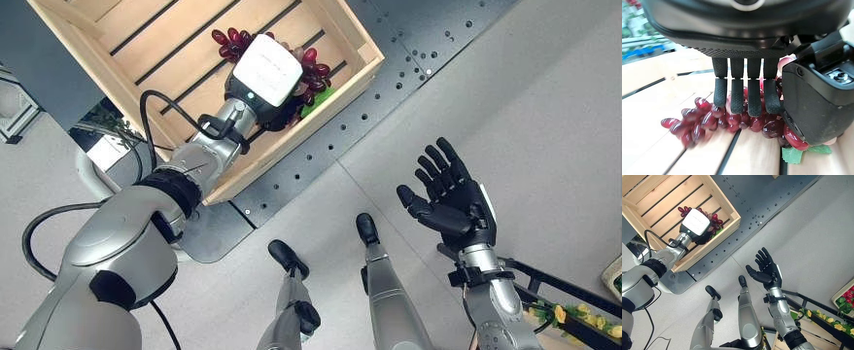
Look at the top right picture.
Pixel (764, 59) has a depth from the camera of 5.0 in.
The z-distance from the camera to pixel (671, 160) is 5.8 in.
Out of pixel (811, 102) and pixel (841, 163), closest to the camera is pixel (811, 102).
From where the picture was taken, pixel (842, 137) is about 5.2 in away.
